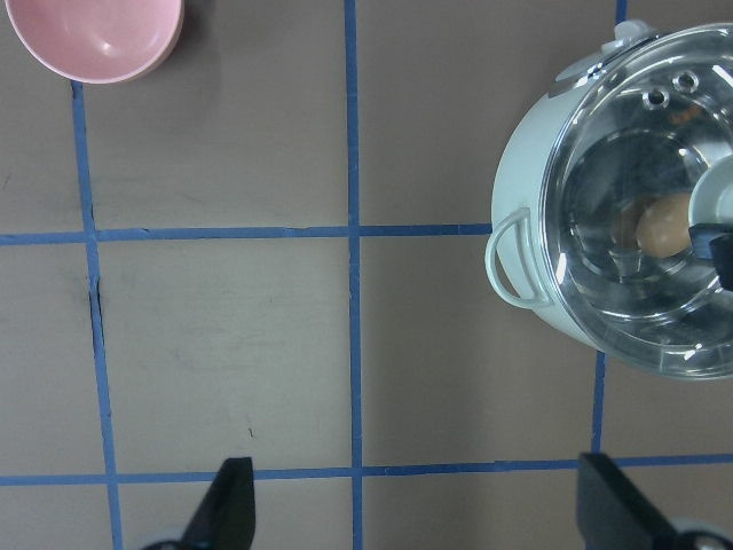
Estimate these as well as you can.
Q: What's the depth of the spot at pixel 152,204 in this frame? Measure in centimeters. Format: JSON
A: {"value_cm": 48.7}
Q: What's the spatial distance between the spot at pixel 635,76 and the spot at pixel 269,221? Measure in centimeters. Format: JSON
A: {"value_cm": 31.8}
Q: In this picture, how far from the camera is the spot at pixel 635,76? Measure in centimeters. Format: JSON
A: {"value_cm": 37.0}
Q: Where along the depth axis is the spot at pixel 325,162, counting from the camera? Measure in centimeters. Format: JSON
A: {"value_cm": 48.7}
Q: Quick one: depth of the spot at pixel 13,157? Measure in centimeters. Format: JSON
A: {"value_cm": 47.7}
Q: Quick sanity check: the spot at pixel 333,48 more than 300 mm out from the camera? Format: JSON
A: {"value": true}
